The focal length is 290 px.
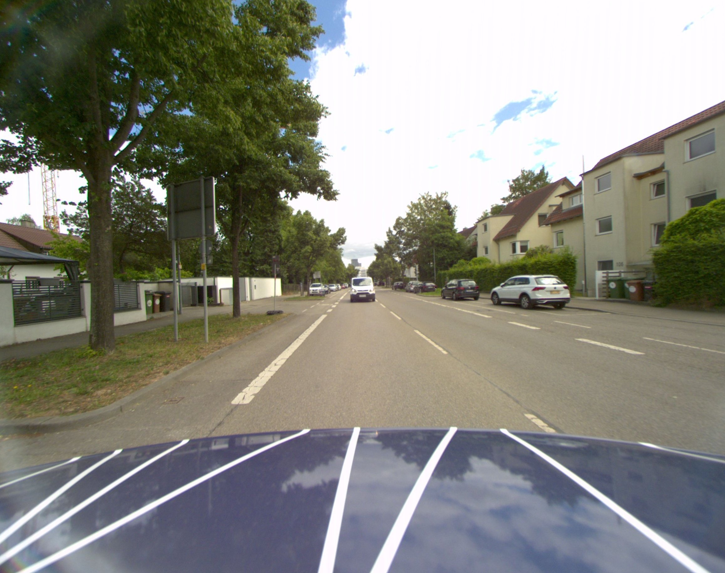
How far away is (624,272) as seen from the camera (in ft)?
49.6

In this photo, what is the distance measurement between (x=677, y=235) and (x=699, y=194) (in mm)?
4509

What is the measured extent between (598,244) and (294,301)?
23.9m

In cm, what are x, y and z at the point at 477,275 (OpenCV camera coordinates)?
(1126, -103, 2830)

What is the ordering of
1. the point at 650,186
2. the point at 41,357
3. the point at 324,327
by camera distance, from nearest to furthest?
1. the point at 41,357
2. the point at 324,327
3. the point at 650,186

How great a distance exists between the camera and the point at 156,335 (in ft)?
30.2

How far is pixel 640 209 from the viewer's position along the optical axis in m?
17.4

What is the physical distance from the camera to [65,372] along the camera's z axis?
504 cm

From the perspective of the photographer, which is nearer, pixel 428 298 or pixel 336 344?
pixel 336 344

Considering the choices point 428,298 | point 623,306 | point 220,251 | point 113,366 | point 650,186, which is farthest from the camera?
point 220,251

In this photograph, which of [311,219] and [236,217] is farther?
[311,219]

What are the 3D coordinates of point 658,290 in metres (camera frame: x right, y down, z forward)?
(12.25, 0.14, 12.03)

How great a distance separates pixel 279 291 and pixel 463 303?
25.3 m

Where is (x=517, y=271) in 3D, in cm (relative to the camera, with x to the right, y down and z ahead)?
(1162, -109, 2164)

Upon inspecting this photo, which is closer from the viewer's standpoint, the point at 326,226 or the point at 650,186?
the point at 650,186

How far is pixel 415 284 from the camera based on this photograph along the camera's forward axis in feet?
126

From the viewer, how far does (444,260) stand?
42221 mm

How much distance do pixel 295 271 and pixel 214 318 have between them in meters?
28.2

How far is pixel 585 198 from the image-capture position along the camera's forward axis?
65.8 ft

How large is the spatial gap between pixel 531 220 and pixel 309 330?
28927 mm

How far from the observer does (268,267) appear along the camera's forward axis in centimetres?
3457

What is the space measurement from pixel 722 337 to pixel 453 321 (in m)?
6.71

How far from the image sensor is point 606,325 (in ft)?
30.6
